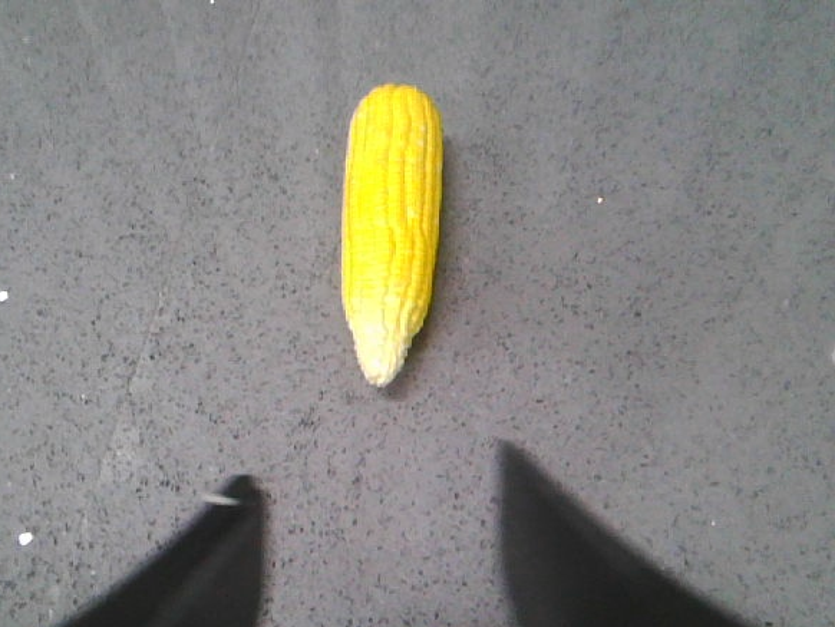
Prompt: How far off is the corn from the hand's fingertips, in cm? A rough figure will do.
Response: 23

